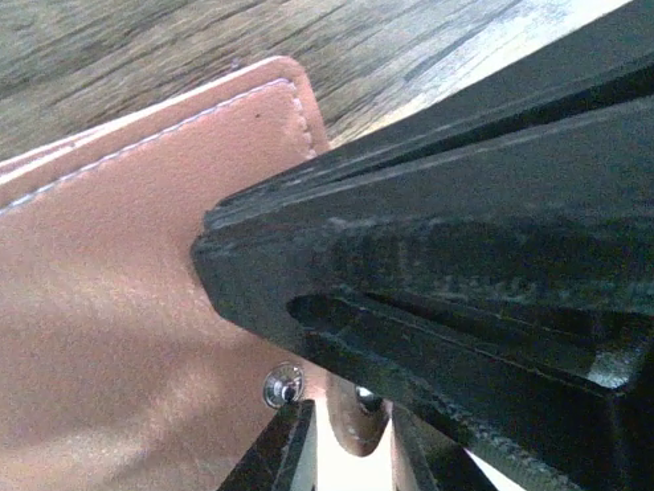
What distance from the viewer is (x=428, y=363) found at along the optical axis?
0.232ft

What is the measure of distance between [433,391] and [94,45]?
7.0 cm

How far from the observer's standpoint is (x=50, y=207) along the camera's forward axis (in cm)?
7.0

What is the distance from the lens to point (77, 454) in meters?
0.082

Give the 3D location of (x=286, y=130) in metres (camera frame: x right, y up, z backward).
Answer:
(-0.007, 0.019, -0.086)

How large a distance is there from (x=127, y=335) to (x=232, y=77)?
43 mm

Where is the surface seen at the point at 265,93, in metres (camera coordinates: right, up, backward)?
(-0.010, 0.024, -0.083)

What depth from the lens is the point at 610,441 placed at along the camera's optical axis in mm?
66

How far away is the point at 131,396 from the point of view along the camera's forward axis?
0.083 m

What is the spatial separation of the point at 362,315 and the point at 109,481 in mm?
51

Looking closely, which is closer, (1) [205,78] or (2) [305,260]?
(2) [305,260]

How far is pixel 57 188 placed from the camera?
0.070m

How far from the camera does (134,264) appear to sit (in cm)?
7.6

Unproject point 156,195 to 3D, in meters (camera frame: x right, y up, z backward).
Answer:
(-0.024, 0.007, -0.075)

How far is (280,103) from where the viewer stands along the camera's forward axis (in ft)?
0.278

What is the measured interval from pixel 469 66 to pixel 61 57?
0.291 feet

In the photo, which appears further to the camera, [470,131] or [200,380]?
[200,380]

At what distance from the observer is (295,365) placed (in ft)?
0.325

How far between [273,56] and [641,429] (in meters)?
0.082
